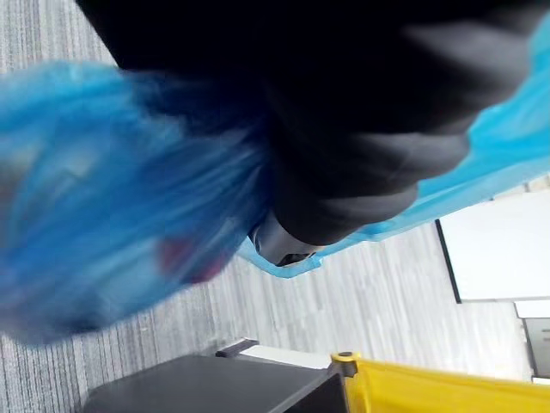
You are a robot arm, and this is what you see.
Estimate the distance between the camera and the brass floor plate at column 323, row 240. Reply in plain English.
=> I can't see the brass floor plate here.
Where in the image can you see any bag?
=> column 102, row 197
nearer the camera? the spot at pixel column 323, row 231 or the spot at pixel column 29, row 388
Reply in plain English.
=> The spot at pixel column 323, row 231 is the nearer one.
